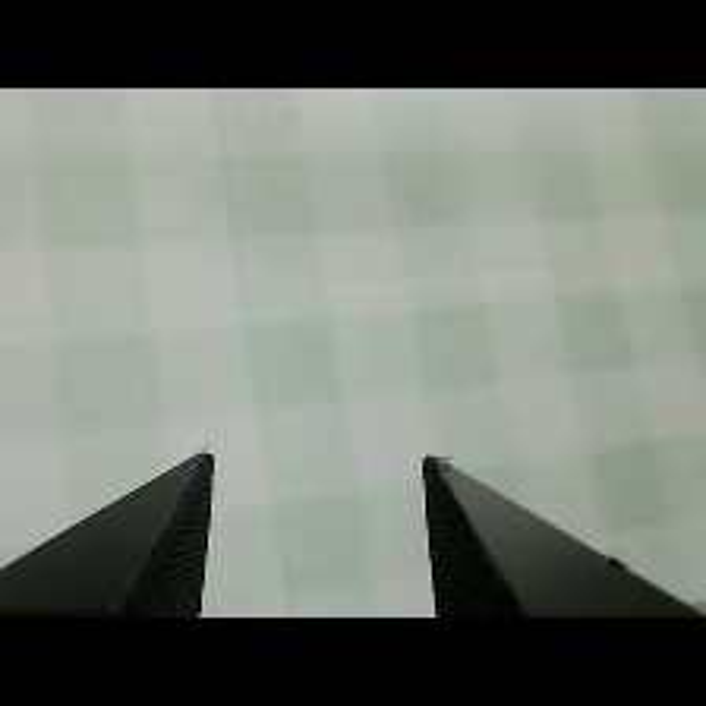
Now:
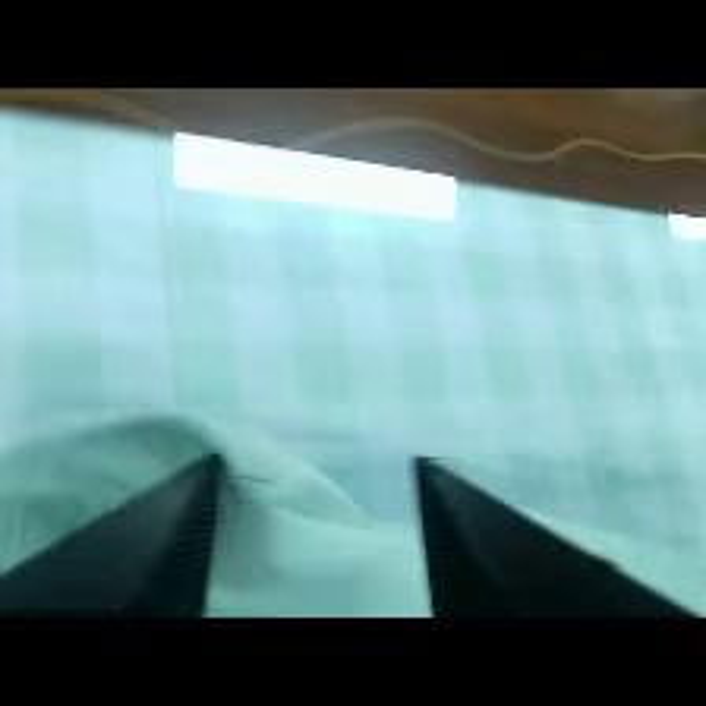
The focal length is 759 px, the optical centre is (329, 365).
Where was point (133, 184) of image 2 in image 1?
out of view
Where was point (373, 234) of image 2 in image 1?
out of view
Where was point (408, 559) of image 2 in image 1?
[531, 408]
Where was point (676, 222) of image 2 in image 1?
out of view
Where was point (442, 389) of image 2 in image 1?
[583, 191]
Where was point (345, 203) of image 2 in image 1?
out of view
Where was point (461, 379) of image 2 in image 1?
[610, 178]
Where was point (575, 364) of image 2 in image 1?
out of view
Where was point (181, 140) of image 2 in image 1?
out of view
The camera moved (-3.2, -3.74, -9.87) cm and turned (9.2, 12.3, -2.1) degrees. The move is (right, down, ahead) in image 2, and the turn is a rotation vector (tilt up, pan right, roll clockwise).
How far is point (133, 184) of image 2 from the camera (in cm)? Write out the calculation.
Same point in image 1: out of view, so can't triangulate
Depth: about 44.5 cm
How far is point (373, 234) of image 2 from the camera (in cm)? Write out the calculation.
Same point in image 1: out of view, so can't triangulate
Depth: about 52.7 cm
